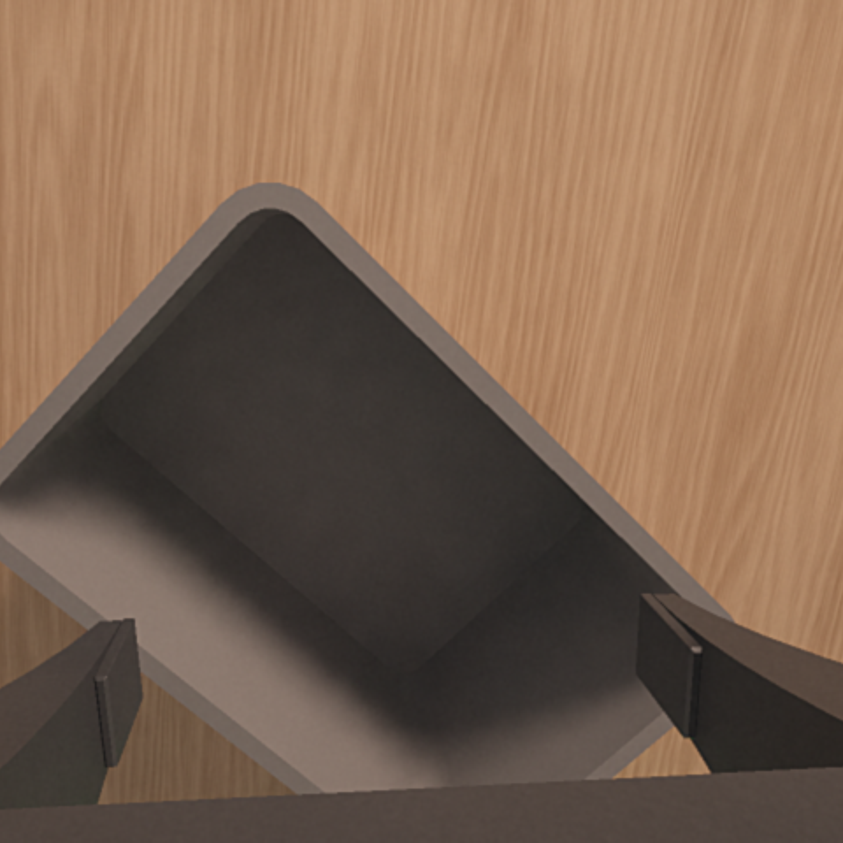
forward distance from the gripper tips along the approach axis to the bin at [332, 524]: 4 inches
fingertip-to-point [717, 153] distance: 7 inches
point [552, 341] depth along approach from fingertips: 4 inches
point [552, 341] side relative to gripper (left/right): Right
